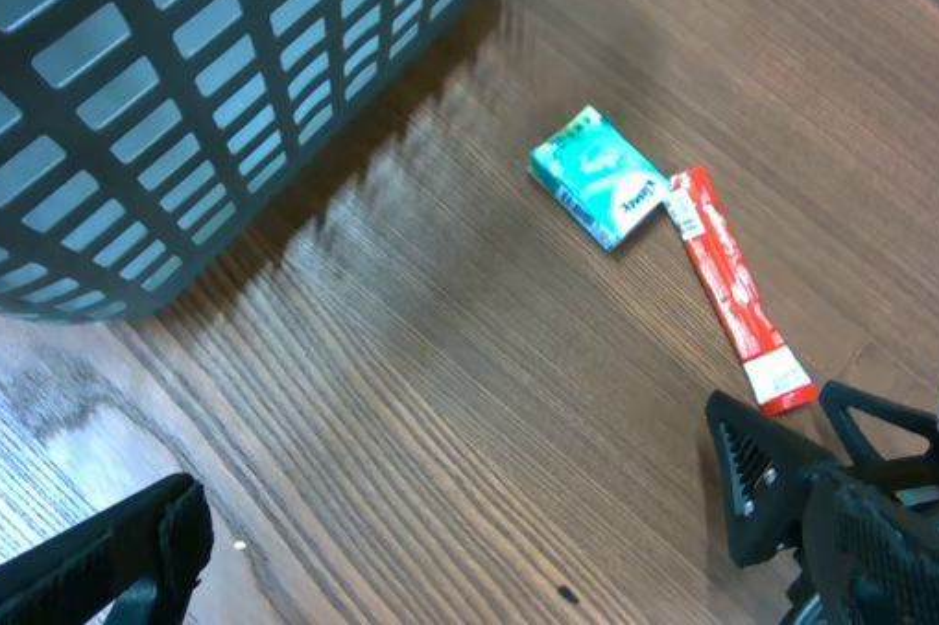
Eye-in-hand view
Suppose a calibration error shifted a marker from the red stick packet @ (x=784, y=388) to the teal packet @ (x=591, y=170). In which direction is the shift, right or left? left
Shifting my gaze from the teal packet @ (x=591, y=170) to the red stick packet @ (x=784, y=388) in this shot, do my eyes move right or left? right
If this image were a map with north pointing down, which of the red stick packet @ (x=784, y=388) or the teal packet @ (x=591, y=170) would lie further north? the red stick packet
